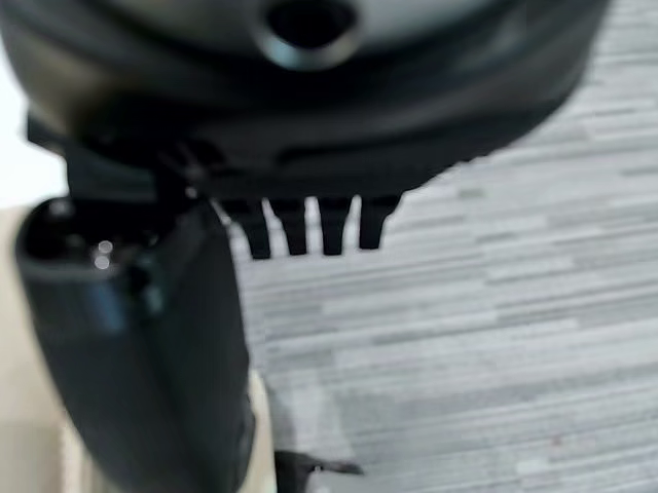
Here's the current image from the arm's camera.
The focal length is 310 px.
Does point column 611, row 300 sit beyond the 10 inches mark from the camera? yes
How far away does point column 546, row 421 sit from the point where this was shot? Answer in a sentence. From where the picture was taken, point column 546, row 421 is about 20.2 inches away.
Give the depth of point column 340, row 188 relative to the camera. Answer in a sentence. Point column 340, row 188 lies at roughly 2.7 inches from the camera.
